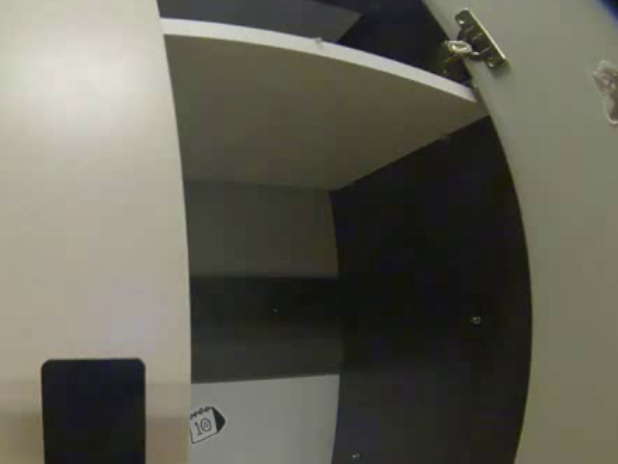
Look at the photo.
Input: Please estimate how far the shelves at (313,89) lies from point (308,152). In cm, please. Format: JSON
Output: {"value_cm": 13.2}
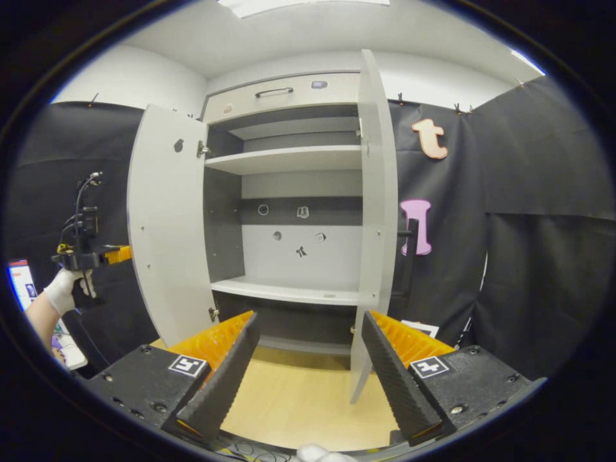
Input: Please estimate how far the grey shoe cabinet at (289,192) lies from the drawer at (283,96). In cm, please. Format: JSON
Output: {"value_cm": 44.2}
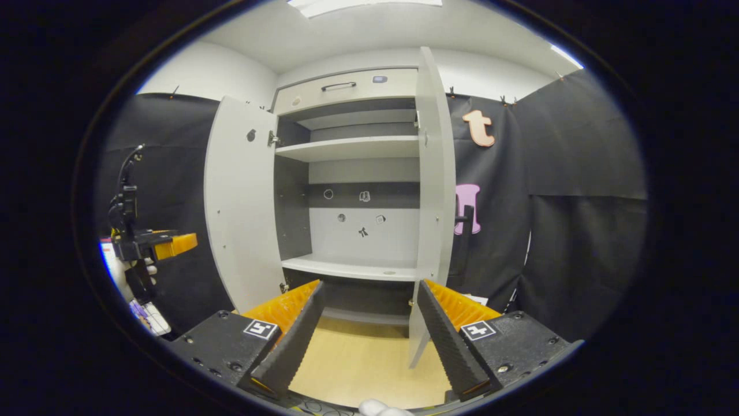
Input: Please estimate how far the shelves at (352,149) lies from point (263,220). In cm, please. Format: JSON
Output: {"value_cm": 39.4}
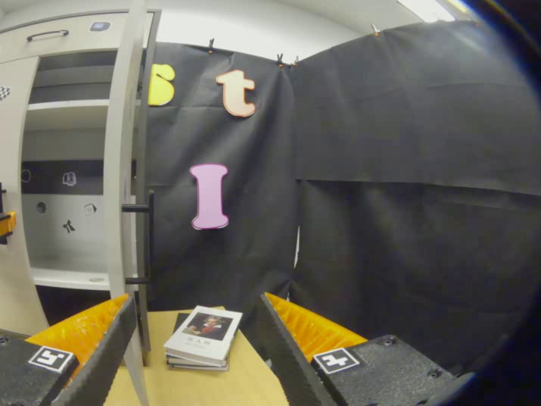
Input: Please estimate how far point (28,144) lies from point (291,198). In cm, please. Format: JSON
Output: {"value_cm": 117.8}
